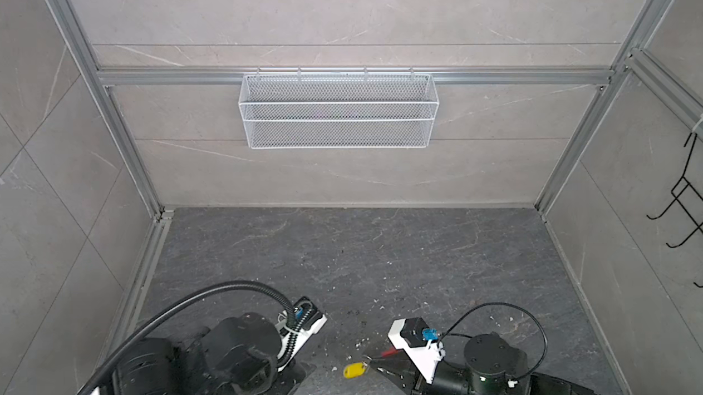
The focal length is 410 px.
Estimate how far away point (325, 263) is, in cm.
109.7
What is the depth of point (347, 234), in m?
1.164
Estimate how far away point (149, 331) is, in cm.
38.7
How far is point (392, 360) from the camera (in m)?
0.612
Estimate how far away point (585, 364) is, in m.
0.922
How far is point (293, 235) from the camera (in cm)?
116.7
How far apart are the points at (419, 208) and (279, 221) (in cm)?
42.1
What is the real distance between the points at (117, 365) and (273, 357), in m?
0.150
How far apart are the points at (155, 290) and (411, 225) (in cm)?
72.3
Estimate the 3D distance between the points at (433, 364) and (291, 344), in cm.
22.4
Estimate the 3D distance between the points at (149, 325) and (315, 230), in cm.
80.8
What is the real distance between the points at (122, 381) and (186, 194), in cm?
92.1
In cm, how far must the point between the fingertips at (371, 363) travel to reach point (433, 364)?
10.6
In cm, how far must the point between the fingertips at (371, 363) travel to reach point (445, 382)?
12.5
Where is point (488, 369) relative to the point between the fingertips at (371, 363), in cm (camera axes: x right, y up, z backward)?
12.3, 4.1, 16.5
